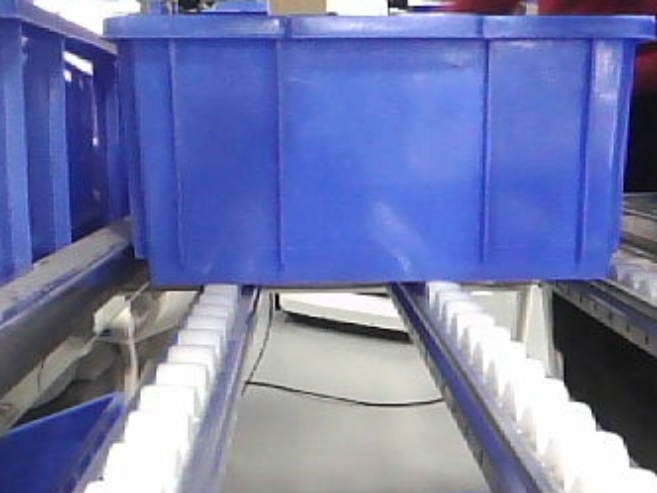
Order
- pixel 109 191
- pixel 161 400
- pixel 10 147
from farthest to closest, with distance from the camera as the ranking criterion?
pixel 109 191, pixel 10 147, pixel 161 400

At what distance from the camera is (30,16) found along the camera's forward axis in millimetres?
635

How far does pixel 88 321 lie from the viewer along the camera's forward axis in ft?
2.053

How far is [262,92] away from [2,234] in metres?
0.183

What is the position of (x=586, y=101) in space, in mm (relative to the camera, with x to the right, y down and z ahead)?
(173, -96, 660)

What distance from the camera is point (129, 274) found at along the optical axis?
718mm

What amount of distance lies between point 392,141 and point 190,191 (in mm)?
137

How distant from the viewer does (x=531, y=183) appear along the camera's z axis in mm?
661

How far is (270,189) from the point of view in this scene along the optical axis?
652 millimetres

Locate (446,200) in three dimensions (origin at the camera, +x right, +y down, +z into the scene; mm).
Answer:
(79, -30, 658)

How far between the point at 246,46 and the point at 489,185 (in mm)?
183

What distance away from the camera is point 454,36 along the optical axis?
630 millimetres

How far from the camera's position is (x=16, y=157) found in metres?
0.610

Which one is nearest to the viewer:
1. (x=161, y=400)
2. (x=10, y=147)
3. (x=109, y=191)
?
(x=161, y=400)

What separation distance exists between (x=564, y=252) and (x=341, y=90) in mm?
193

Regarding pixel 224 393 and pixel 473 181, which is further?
pixel 473 181

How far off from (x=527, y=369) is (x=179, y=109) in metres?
0.297

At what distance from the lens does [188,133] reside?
0.643 meters

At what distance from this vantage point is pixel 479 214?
662 mm

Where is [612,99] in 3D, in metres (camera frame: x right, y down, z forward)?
(0.192, -0.099, 0.670)

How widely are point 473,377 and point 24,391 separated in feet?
0.753

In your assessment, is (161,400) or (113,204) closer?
(161,400)
